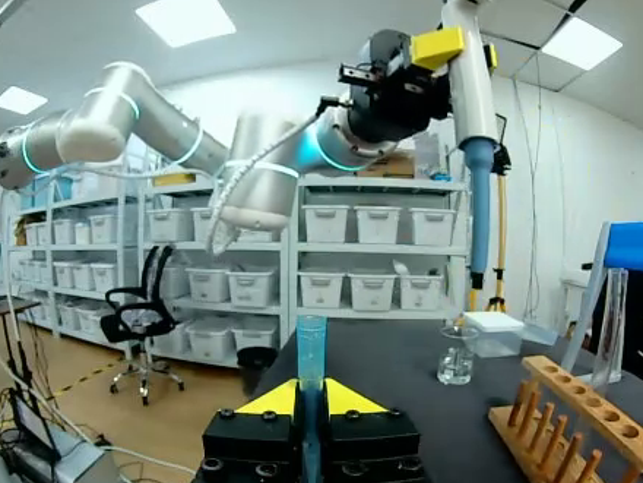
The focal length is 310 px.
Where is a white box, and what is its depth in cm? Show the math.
Position in the image: (376, 220)
Endpoints: (358, 225), (396, 225)
Apparent size = 396 − 358 = 38 px
Real size ≈ 24.0 cm
Depth = focal length × real size / apparent size = 310 × 24.0 / 38 = 195.8 cm
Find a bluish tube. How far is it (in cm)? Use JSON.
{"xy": [477, 148], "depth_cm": 15.0}
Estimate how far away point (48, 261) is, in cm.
228.7
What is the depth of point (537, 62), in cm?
168.6
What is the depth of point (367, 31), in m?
1.86
